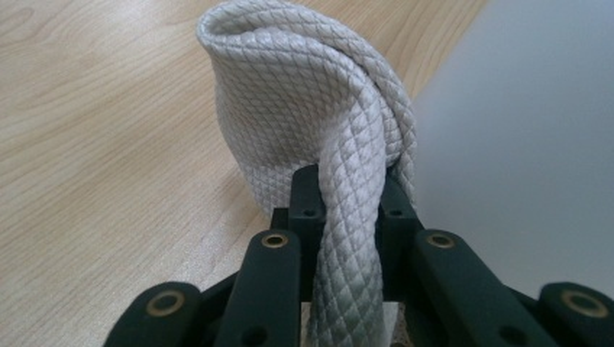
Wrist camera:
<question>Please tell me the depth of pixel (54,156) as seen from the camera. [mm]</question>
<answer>Its depth is about 132 mm.</answer>
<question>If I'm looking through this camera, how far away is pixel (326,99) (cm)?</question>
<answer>8.5 cm from the camera.</answer>
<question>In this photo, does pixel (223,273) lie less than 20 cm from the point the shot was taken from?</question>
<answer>yes</answer>
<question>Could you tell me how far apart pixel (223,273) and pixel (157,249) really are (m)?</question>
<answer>I'd say 0.028 m.</answer>
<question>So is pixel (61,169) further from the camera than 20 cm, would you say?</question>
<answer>no</answer>
